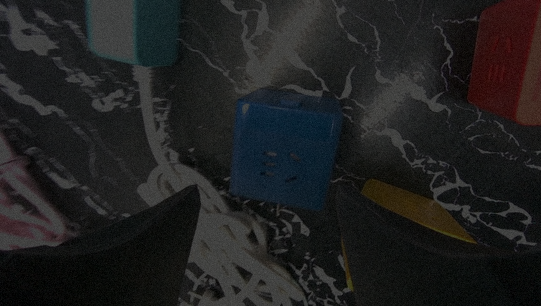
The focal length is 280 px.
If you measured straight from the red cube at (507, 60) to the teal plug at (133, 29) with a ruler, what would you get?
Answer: approximately 20.3cm
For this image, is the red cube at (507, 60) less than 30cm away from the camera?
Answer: yes
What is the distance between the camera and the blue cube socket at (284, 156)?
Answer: approximately 15.8cm
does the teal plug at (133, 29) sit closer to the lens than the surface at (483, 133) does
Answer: yes
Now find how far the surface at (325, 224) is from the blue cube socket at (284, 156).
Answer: approximately 10.2cm
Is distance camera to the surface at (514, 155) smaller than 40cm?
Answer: yes
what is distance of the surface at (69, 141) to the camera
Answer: approximately 25.3cm
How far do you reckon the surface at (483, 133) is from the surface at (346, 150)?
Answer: approximately 9.3cm
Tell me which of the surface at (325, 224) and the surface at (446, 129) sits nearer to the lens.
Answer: the surface at (446, 129)
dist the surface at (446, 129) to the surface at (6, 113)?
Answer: approximately 37.5cm
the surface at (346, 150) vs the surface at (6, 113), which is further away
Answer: the surface at (6, 113)
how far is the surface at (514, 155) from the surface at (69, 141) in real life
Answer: approximately 36.1cm
